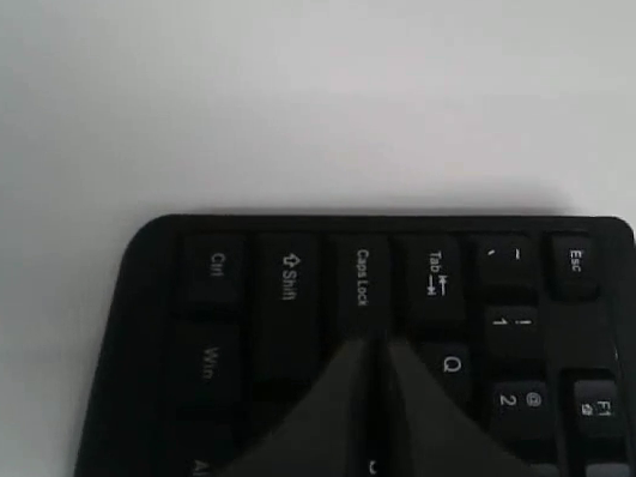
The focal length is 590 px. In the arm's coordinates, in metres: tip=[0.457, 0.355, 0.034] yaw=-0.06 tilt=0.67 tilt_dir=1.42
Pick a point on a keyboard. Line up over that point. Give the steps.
Keyboard: at (520, 309)
Spot straight below the gripper: (357, 414)
Error right in the picture ≈ 0.039 m
Error up in the picture ≈ 0.026 m
Picture right, in the arm's axes = (cos(yaw), sin(yaw)) = (cos(-0.06), sin(-0.06)) = (0.998, -0.060)
Picture up, in the arm's axes = (-sin(yaw), cos(yaw)) = (0.060, 0.998)
Move = error right × picture right + error up × picture up = 0.039 × (0.998, -0.060) + 0.026 × (0.060, 0.998) = (0.040, 0.024) m
Goal = tip + move = (0.457, 0.355) + (0.040, 0.024) = (0.497, 0.379) m
Length of the move = √(0.040² + 0.024²) = 0.047 m
Lined up to begin with (within 0.02 m)? 0.047 ≥ 0.02, so no
